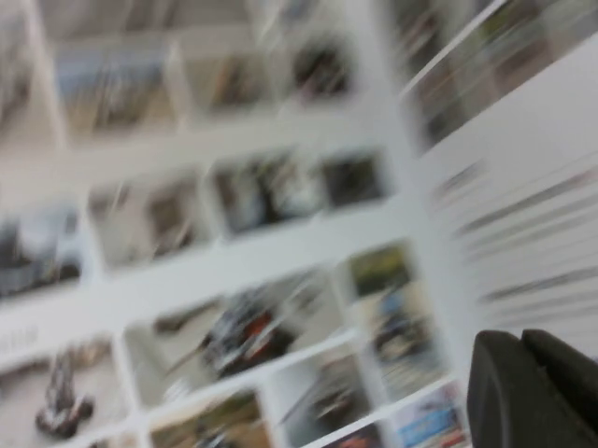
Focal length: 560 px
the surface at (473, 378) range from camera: 11.4cm.
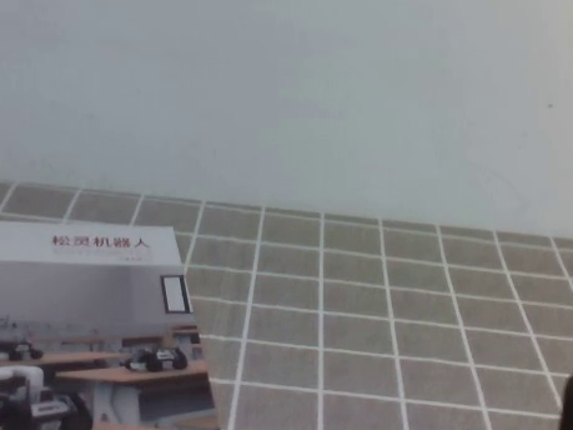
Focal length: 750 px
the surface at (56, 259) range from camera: 51.3cm.
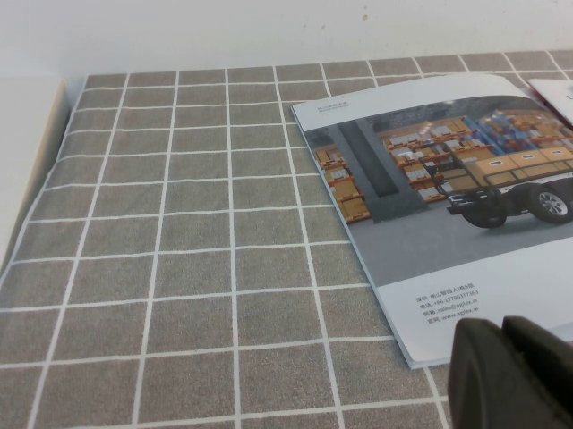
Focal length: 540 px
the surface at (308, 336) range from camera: 29.9cm.
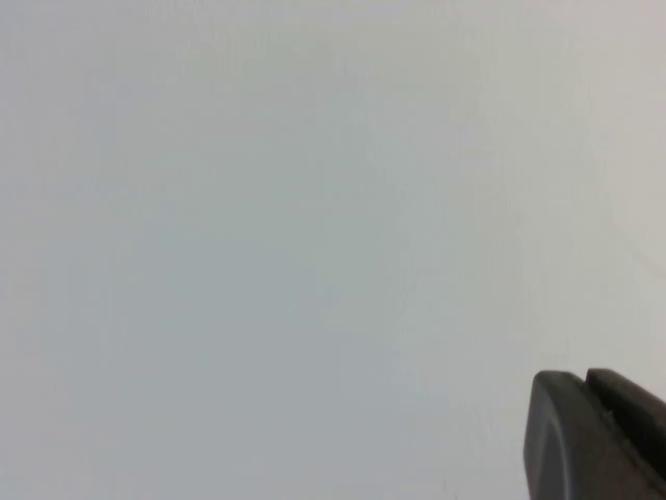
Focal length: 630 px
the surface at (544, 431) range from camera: 10.3cm.
